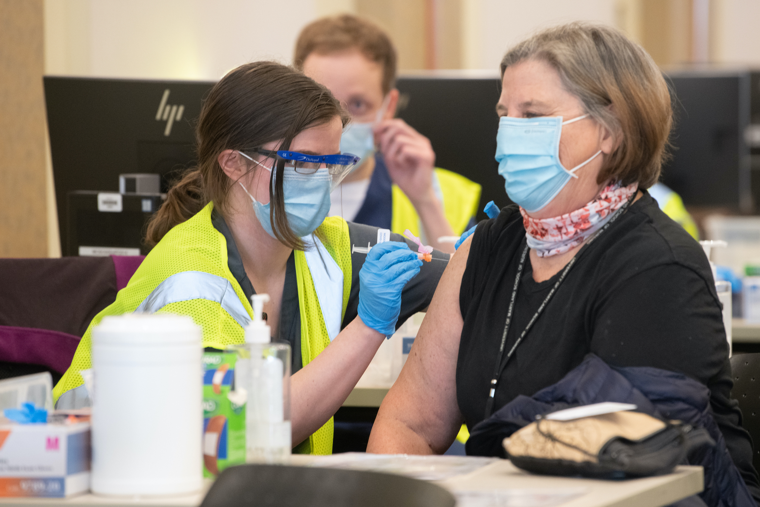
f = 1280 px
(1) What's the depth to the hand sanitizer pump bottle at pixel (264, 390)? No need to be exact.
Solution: 1.4 m.
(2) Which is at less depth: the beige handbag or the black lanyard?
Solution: The beige handbag.
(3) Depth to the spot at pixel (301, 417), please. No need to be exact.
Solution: 1.9 m.
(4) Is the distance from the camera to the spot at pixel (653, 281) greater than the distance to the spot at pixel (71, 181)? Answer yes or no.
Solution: No.
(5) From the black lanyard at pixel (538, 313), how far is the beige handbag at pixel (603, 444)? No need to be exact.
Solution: 0.5 m.
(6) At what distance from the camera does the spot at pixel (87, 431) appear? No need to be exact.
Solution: 1.4 m.
